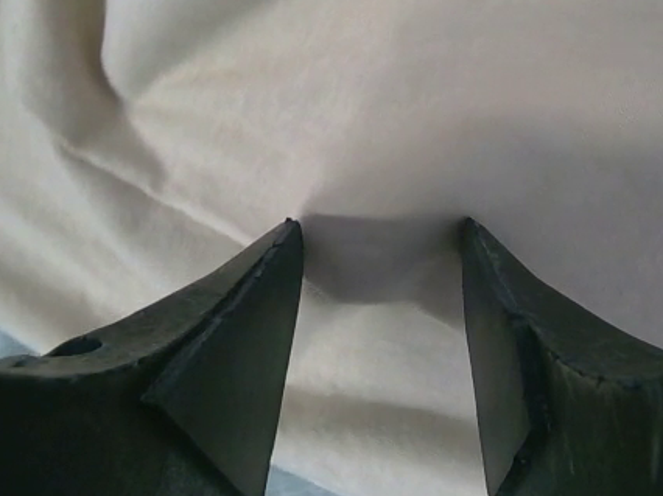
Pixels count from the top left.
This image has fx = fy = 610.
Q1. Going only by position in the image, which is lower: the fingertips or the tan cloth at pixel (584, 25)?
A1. the fingertips

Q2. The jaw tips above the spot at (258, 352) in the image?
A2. yes

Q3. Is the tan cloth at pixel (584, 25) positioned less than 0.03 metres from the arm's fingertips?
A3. no

